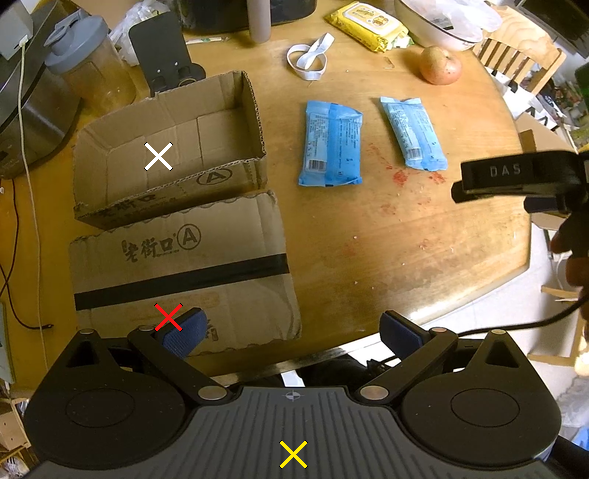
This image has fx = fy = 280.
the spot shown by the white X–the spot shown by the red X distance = 23 centimetres
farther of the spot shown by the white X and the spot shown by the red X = the spot shown by the white X
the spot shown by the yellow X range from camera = 4 centimetres
